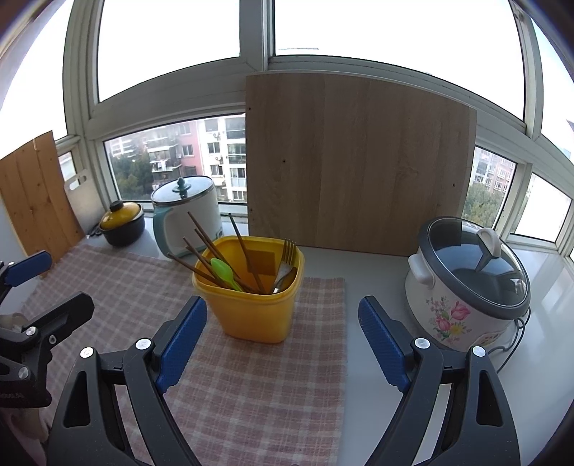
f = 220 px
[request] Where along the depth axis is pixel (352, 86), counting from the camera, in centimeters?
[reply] 36.2
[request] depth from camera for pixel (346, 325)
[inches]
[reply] 14.2
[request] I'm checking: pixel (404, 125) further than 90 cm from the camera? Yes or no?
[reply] No
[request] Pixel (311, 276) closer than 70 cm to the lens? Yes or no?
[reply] Yes
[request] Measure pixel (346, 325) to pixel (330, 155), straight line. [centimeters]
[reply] 34.1
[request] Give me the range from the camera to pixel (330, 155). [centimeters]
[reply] 44.1
